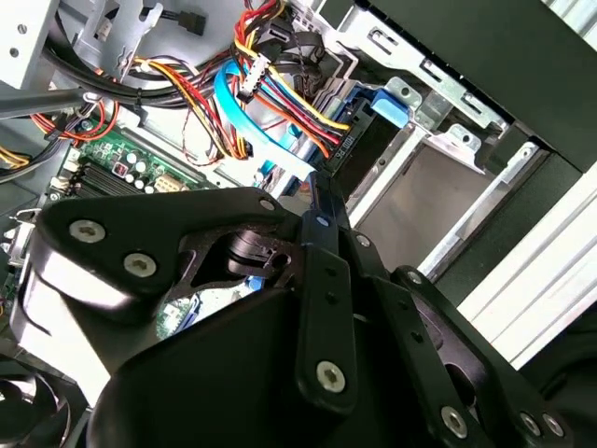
(1) Tell me the distance between the camera and the spot at pixel (345,268). (Unit: millimetres) Use a full sentence.
Solution: The distance from the camera to the spot at pixel (345,268) comes out to 100 mm.
(2) If I'm looking through this camera, how far away is the spot at pixel (18,70)? (Unit: millimetres) Use a full sentence.
Solution: Along the camera's viewing axis, the spot at pixel (18,70) is 147 mm out.
(3) What's the range from the camera to the spot at pixel (56,417)? (Unit: millimetres) Tell me briefly.
Solution: The depth of the spot at pixel (56,417) is 311 mm.
(4) How far is the spot at pixel (300,299) from where the picture was taken? (Unit: millimetres) Use a full sentence.
Solution: Relative to the camera, the spot at pixel (300,299) sits at a depth of 84 mm.
(5) By how much does the camera's distance to the spot at pixel (564,91) exceed its distance to the spot at pixel (282,395)? (Unit: millimetres) Use a full sentence.
Solution: The extra depth of the spot at pixel (564,91) over the spot at pixel (282,395) is 79 mm.
(6) depth of the spot at pixel (350,156)
(Unit: millimetres) Tell me briefly.
Solution: The depth of the spot at pixel (350,156) is 171 mm.
(7) Report the point-to-point distance between the spot at pixel (564,91) and the spot at pixel (282,395). (Unit: millimetres) Use a full sentence.
Solution: A straight line from the spot at pixel (564,91) to the spot at pixel (282,395) would be 157 mm long.
